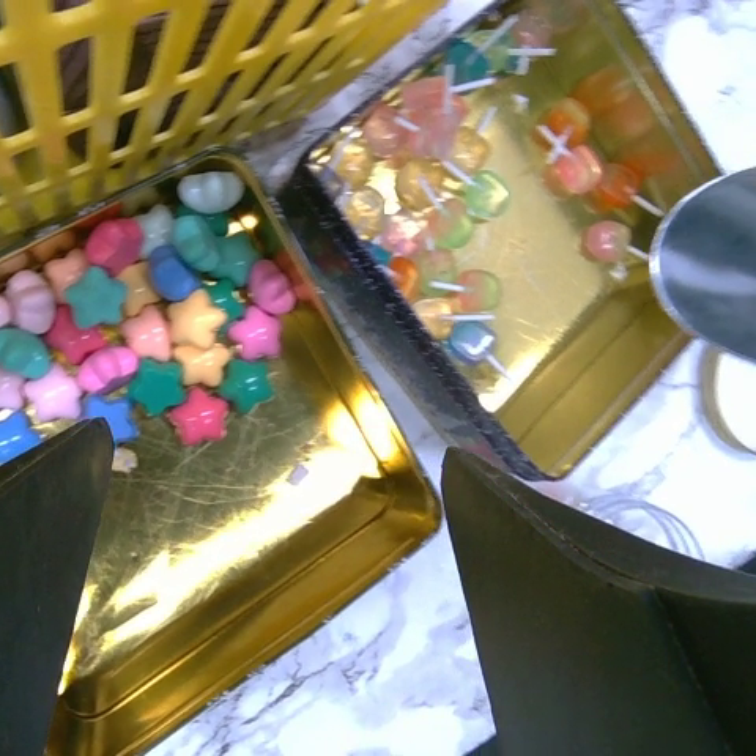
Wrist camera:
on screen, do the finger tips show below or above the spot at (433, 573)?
In the image, the finger tips are above the spot at (433, 573).
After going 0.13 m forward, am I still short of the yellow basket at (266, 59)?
nope
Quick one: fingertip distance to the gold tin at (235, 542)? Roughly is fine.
Estimated at 13 cm.
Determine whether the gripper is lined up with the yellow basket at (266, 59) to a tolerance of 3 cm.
nope
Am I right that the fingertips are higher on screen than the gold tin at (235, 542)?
Yep.
